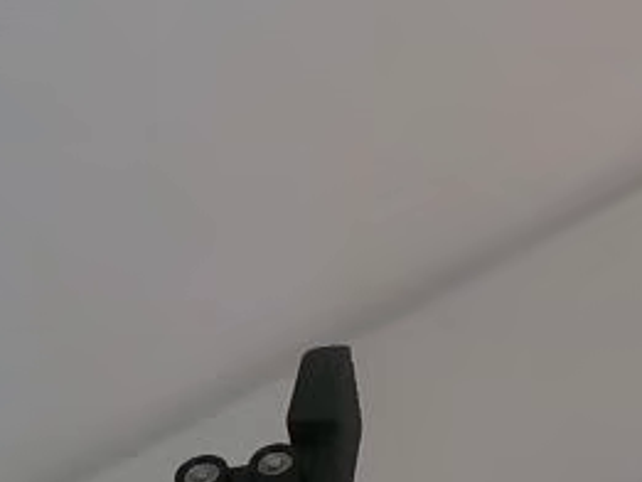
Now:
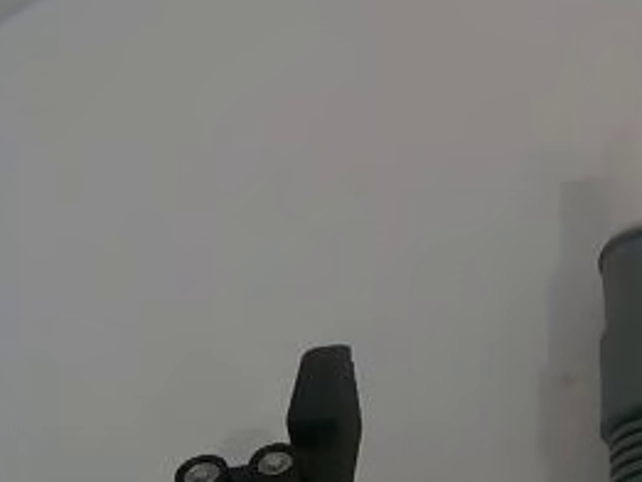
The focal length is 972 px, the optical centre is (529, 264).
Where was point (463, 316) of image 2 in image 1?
out of view
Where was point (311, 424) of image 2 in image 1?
on the gripper
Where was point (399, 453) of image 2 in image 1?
out of view
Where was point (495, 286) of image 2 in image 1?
out of view
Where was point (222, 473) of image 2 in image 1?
on the gripper
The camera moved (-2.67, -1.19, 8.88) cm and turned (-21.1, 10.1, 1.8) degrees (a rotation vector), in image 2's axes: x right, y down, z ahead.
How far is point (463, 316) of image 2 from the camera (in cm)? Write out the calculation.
Same point in image 1: out of view, so can't triangulate
Estimated depth ≈ 19.3 cm
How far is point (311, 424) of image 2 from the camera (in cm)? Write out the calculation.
Same point in image 1: it moves with the camera, so can't triangulate
Estimated depth ≈ 15.2 cm
